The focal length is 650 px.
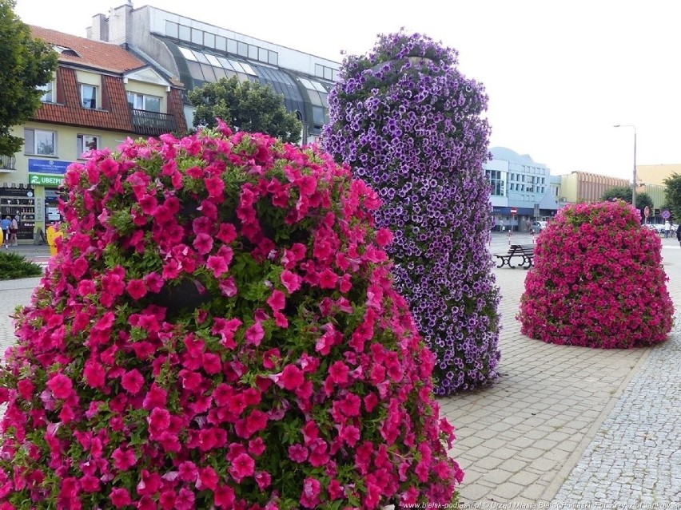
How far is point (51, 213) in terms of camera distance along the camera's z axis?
33.3 metres

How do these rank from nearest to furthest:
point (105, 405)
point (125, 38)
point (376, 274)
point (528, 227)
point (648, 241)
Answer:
1. point (105, 405)
2. point (376, 274)
3. point (648, 241)
4. point (125, 38)
5. point (528, 227)

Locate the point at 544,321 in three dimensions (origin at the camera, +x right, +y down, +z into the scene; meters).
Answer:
(2.80, 0.91, 8.88)

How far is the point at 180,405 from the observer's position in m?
2.24

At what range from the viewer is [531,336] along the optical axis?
9.23m

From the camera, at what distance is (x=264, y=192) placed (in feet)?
8.08

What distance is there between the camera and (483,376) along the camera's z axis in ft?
20.2

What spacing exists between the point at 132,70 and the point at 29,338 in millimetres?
35396

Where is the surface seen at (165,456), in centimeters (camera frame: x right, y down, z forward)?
(-61, 70, 224)

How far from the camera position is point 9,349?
272cm

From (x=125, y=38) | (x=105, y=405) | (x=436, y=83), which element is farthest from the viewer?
(x=125, y=38)

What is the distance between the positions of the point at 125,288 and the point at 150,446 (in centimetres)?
56

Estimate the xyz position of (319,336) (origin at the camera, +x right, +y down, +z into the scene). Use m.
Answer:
(-0.08, 0.30, 2.37)

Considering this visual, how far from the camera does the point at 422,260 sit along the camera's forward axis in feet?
18.7

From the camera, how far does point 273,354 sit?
2295mm

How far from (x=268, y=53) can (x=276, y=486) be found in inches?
1865

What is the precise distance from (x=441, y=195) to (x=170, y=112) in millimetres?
33865

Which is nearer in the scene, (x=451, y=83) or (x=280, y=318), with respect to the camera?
(x=280, y=318)

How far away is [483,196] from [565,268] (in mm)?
3193

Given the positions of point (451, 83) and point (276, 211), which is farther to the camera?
point (451, 83)

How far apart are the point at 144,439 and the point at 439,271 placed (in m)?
3.83

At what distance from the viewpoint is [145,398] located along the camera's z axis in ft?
7.37

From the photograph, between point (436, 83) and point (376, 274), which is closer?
point (376, 274)
